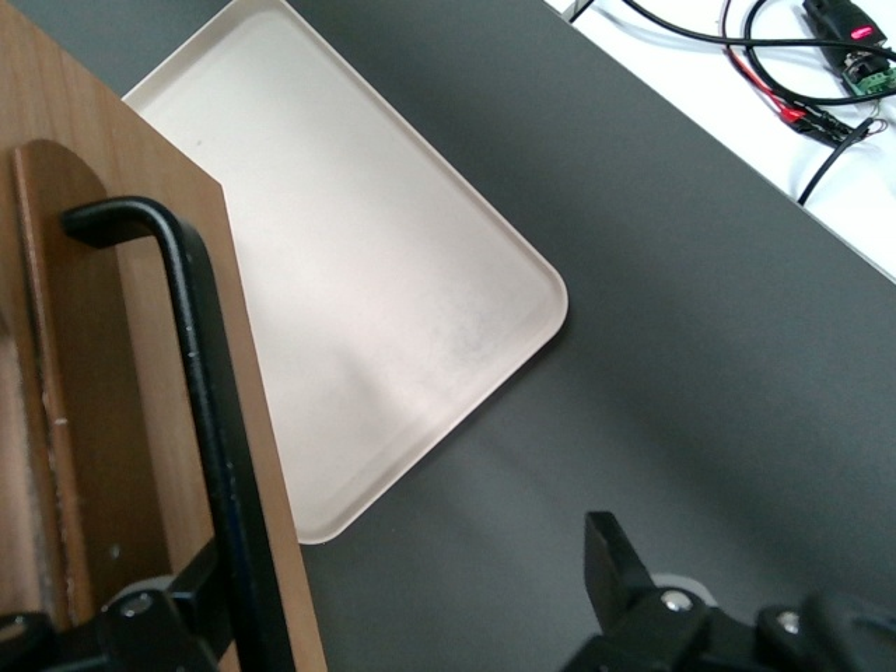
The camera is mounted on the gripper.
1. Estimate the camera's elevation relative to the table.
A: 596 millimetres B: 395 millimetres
B: 395 millimetres
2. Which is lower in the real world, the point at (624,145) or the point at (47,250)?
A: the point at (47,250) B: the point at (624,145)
B: the point at (624,145)
